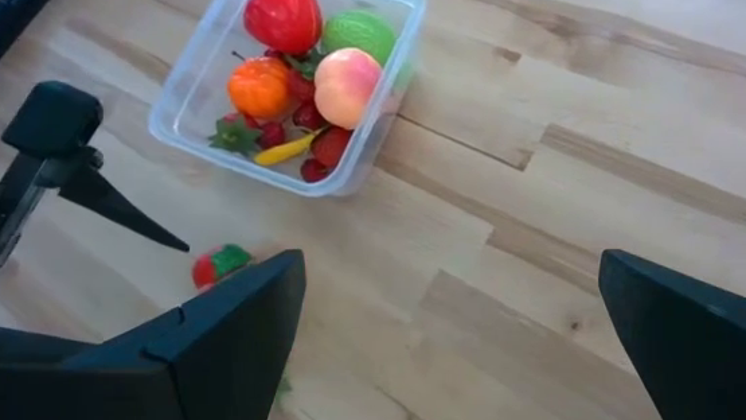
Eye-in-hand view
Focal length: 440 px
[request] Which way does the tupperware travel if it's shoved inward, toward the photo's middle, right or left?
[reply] Right
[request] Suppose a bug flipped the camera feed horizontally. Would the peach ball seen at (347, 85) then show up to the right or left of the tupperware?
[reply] Left
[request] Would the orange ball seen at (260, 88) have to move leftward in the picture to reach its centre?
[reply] No
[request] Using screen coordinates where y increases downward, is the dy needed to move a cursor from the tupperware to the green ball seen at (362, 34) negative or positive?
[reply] Negative
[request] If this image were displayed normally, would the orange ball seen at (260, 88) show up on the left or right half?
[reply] Left
